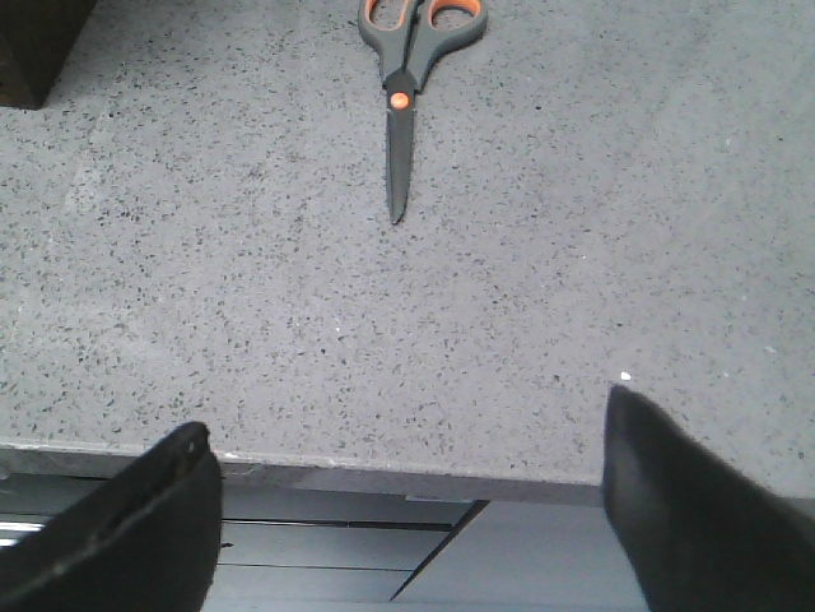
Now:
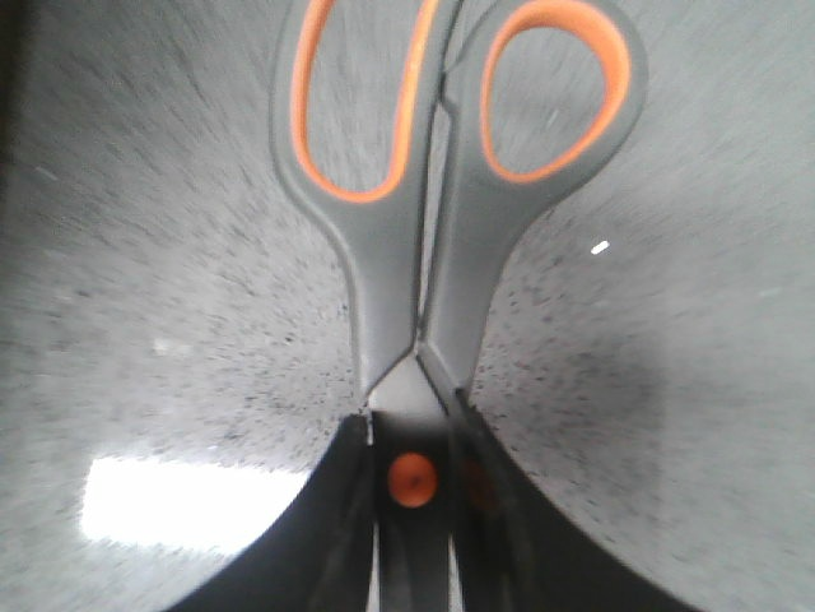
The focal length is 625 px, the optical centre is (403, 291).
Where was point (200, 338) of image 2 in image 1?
[230, 114]
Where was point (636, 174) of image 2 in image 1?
[546, 42]
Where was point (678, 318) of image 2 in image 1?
[591, 117]
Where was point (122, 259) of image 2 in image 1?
[172, 67]
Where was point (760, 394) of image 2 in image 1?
[661, 161]
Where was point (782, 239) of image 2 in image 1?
[653, 79]
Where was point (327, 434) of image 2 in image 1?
[333, 176]
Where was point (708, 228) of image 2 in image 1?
[601, 72]
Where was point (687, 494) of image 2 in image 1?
[621, 218]
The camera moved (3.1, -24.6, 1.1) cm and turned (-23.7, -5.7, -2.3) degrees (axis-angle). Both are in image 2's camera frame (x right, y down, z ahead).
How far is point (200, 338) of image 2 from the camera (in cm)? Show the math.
Same point in image 1: (230, 114)
Lens distortion: small
Without the rotation = (230, 114) rotated by (23.7, 5.7, 2.3) degrees = (277, -223)
Parallax in y = -223 - 338 = -561 px
Pixels from centre = -223 - 291 = -514 px
Depth = (focal length × move down - pixels from centre × move ahead) / parallax = (625 × (-24.6) - (-514) × 1.1) / (-561) = (-15375 - (-565.4)) / (-561) = -14809.6 / (-561) = 26.4 cm
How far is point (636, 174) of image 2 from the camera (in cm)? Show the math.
Same point in image 1: (546, 42)
Lens distortion: small
Without the rotation = (546, 42) rotated by (23.7, 5.7, 2.3) degrees = (694, -351)
Parallax in y = -351 - 174 = -525 px
Pixels from centre = -351 - 291 = -642 px
Depth = (focal length × move down - pixels from centre × move ahead) / parallax = (625 × (-24.6) - (-642) × 1.1) / (-525) = (-15375 - (-706.2)) / (-525) = -14668.8 / (-525) = 27.9 cm
